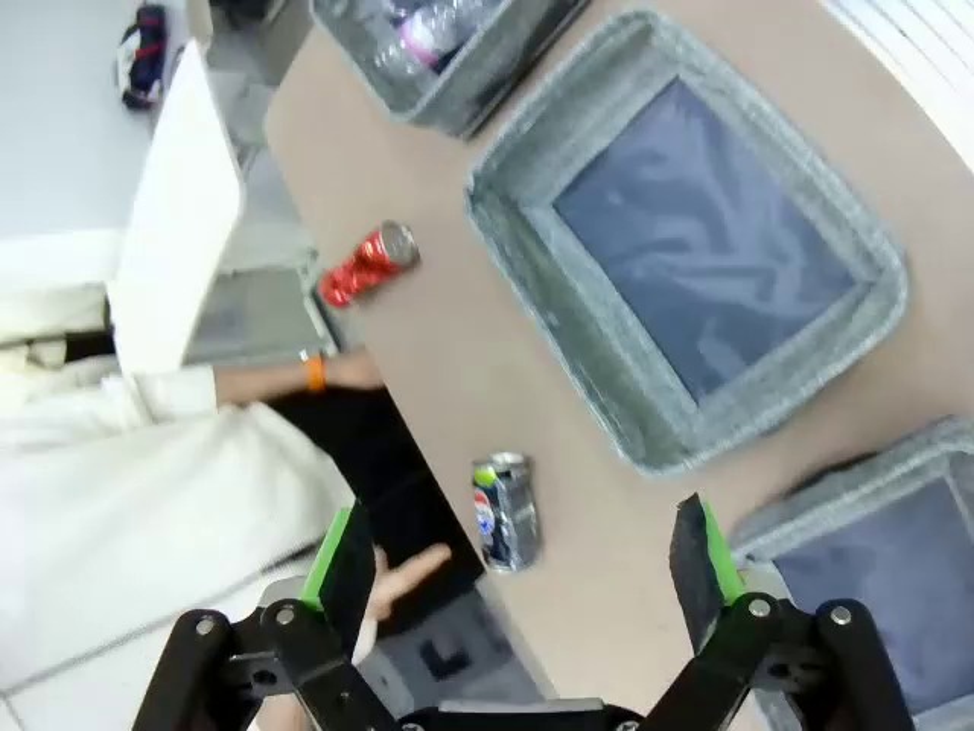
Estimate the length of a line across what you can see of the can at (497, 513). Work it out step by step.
Real span ≈ 5.6 cm
Edge pixels: (477, 516), (534, 508)
Apparent span = √((534 - 477)² + (516 - 508)²) = 58 px
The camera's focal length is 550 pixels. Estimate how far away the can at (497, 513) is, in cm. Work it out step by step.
Depth = focal length · real span / apparent span = 550 · 5.6 / 58 = 53.1 cm
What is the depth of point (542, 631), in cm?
55.7
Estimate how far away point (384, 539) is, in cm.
65.6
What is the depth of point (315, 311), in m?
2.338
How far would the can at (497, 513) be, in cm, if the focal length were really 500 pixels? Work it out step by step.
Depth = focal length · real span / apparent span = 500 · 5.6 / 58 = 48.3 cm
